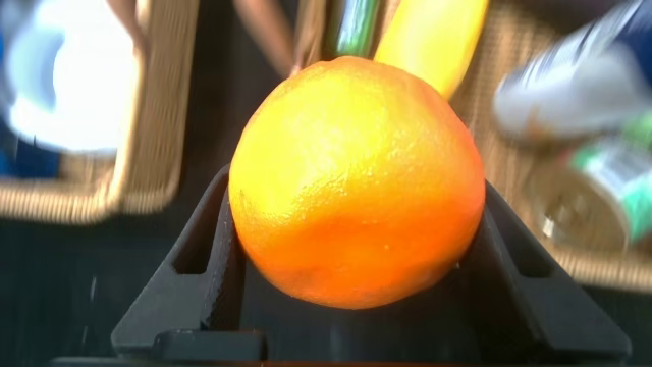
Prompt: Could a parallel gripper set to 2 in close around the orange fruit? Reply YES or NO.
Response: NO

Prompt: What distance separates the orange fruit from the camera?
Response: Measured from the camera, the orange fruit is 2.9 in away.

